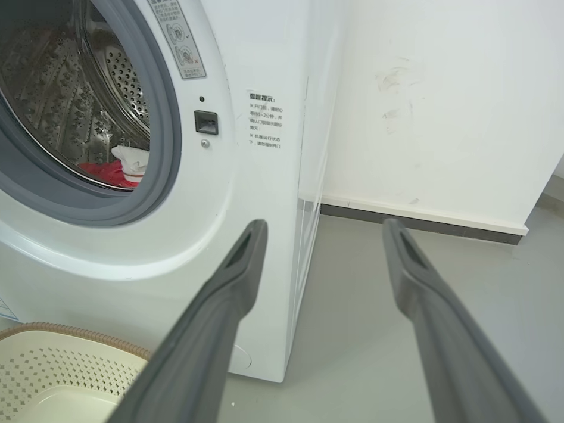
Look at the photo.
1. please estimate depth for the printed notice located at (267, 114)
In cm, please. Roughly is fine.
26 cm
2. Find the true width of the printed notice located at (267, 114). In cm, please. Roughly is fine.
3 cm
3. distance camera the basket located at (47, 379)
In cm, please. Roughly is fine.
47 cm
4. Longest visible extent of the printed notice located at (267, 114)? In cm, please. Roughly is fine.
5 cm
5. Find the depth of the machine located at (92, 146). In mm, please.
624 mm
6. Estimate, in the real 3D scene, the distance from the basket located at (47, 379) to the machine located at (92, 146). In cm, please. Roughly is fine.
45 cm
